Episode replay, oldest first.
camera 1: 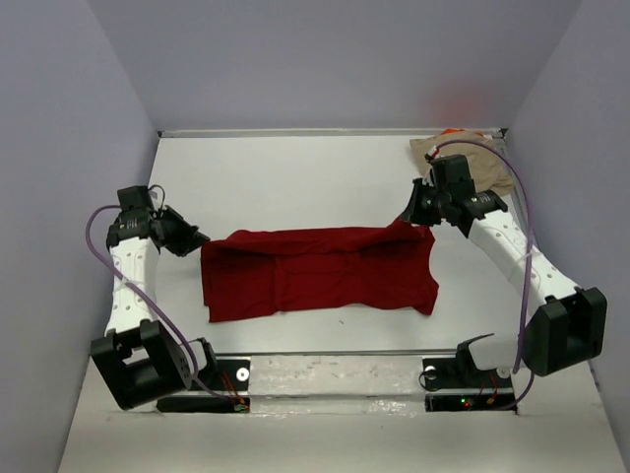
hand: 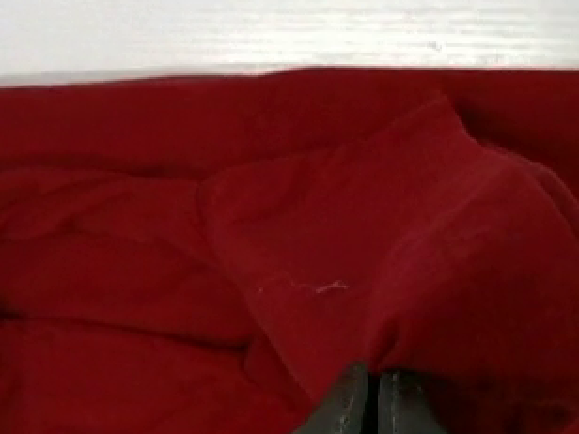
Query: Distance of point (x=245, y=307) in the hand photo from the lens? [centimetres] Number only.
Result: 33.9
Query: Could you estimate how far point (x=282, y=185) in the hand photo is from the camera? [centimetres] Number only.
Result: 30.6
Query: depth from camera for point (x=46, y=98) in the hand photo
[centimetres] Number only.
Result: 36.9
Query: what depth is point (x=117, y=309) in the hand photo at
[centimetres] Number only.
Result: 37.6
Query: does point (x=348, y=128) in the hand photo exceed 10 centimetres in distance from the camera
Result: yep
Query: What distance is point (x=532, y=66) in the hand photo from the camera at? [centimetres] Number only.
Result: 27.2
